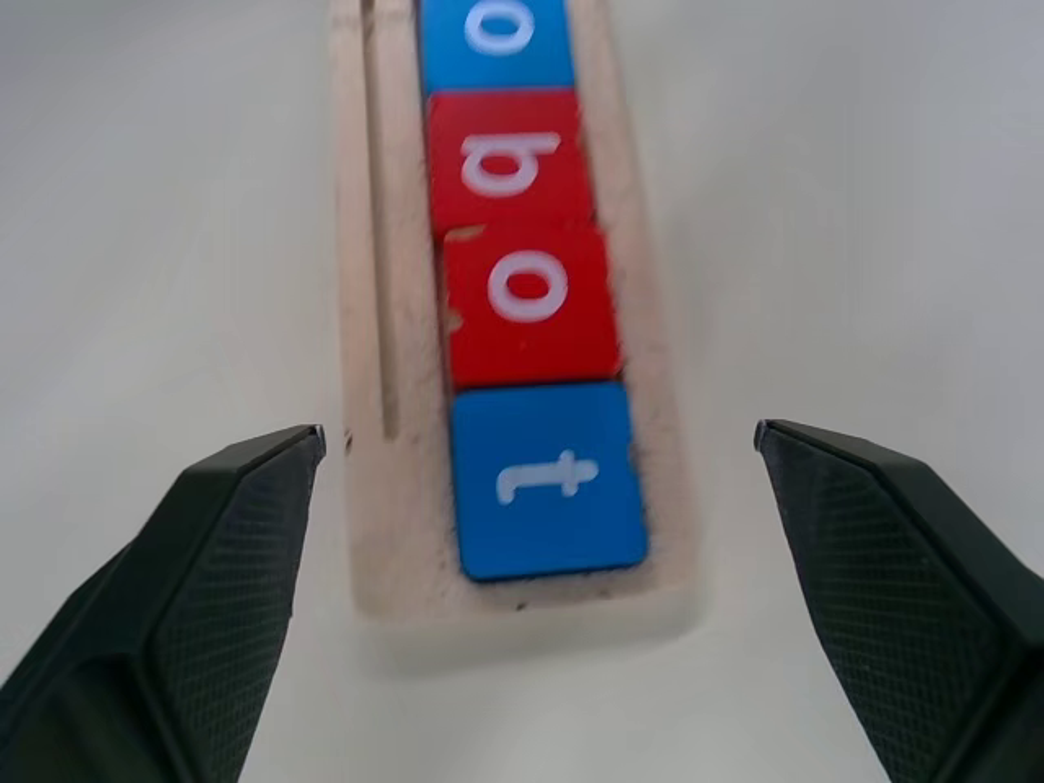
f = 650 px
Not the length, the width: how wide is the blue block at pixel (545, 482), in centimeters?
It's about 3.0 cm across.

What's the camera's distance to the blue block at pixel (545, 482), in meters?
Maybe 0.106 m.

